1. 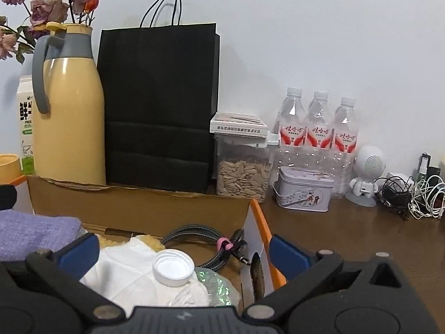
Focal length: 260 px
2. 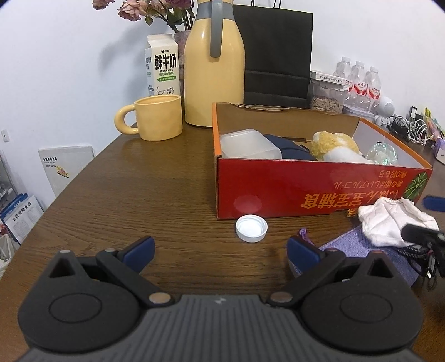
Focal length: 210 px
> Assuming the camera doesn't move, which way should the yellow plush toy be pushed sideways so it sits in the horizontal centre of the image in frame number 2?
left
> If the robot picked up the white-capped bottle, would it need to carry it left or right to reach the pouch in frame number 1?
left
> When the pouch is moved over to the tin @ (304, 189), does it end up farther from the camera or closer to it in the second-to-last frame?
farther
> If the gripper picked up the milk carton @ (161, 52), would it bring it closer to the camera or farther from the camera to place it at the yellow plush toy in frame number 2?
closer
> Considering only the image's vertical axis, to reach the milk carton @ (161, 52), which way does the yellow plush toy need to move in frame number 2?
up
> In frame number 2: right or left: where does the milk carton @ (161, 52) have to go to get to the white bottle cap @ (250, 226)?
right
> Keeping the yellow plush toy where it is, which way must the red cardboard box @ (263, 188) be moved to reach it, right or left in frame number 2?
right
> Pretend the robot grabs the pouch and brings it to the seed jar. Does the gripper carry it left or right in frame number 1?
right
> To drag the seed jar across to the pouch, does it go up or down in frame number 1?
down
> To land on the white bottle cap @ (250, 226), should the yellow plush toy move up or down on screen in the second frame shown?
down
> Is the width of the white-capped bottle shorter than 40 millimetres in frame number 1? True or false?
true
